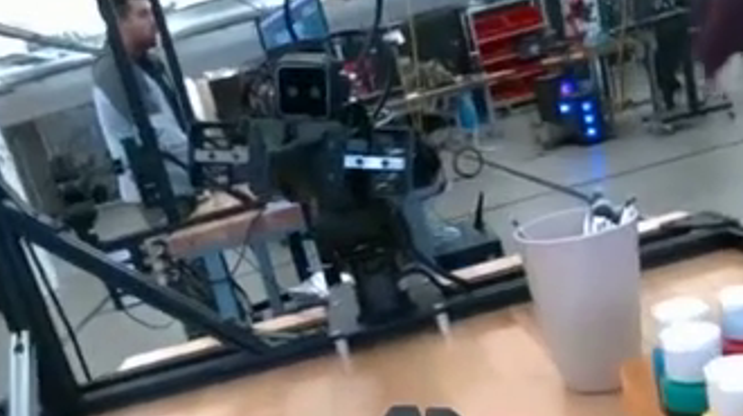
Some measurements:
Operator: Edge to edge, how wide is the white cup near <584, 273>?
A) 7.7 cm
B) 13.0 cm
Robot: A
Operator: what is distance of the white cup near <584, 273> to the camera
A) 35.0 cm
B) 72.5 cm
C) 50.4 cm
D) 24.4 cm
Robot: C
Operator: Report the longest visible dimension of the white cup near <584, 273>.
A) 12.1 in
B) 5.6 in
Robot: B
